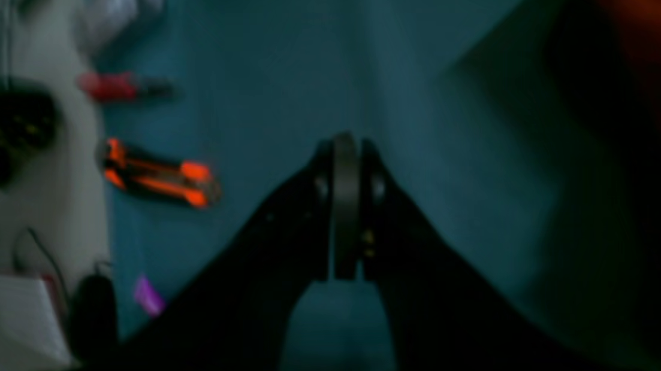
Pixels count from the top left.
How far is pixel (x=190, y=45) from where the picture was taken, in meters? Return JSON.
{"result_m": 0.265}
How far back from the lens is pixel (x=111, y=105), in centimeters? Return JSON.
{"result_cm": 34.1}
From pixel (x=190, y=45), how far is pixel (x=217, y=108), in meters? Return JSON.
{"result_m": 0.060}
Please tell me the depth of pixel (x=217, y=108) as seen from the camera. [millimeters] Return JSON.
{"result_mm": 252}
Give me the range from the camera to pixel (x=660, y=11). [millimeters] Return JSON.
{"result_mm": 108}
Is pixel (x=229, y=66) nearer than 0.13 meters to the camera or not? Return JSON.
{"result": false}
